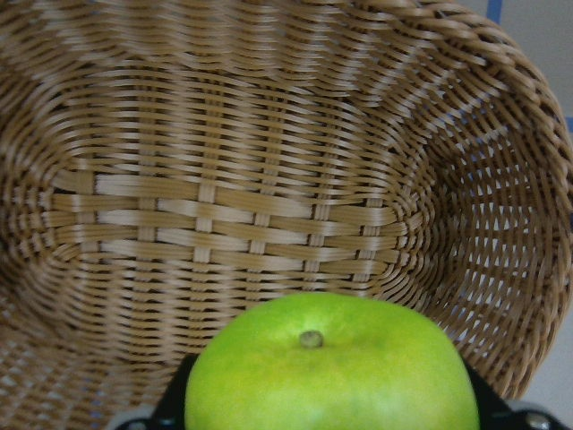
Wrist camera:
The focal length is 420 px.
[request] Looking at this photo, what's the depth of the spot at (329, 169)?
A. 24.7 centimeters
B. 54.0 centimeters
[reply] A.
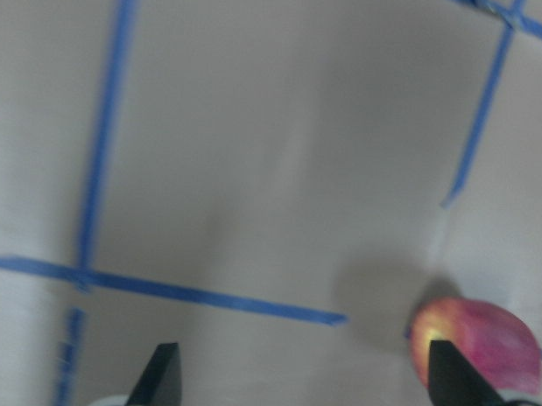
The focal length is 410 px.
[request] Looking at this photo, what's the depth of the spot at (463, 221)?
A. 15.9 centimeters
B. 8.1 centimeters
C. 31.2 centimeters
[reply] C.
